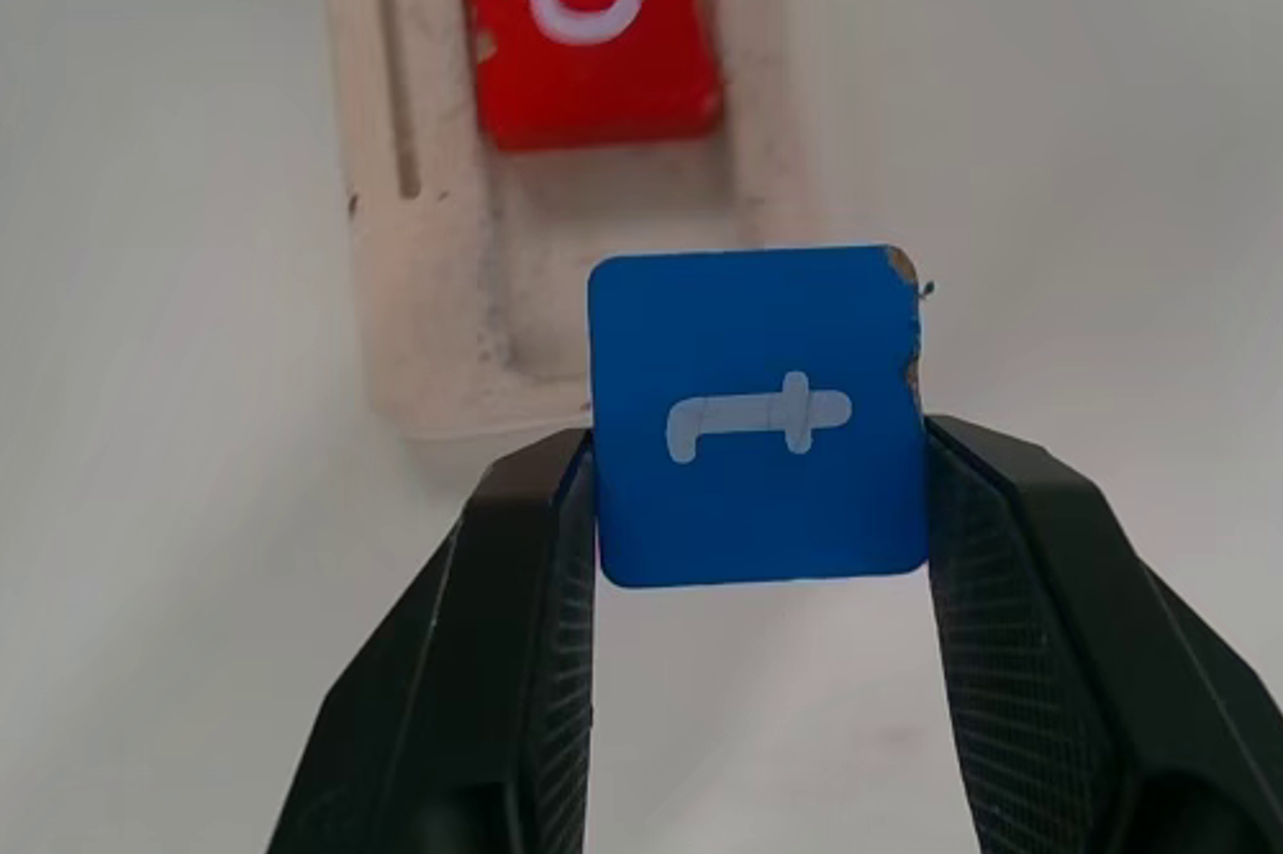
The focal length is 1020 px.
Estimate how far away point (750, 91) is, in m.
0.141
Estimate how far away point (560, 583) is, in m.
0.073
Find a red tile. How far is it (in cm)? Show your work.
Pixel: (588, 37)
Edge pixels: (477, 34), (699, 15)
Size in the image = √((699 − 477)² + (34 − 15)²) = 223 px
Actual size ≈ 3.0 cm
Depth = focal length × actual size ÷ size in the image = 1020 × 3.0 ÷ 223 = 13.7 cm
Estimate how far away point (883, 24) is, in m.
0.144
